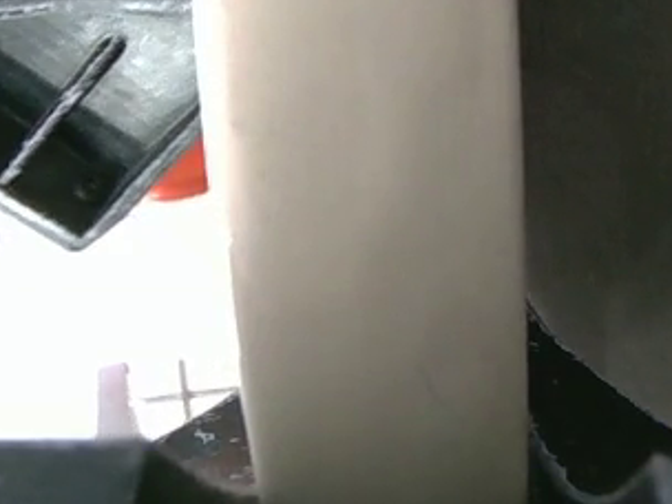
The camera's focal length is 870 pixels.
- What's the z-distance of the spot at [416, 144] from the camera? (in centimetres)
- 6.2 cm
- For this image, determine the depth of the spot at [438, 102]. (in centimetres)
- 6.2 cm
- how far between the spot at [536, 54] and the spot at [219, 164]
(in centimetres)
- 11.9 cm
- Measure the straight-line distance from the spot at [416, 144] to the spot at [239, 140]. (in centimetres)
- 1.3 cm
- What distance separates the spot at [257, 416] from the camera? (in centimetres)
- 6.9 cm
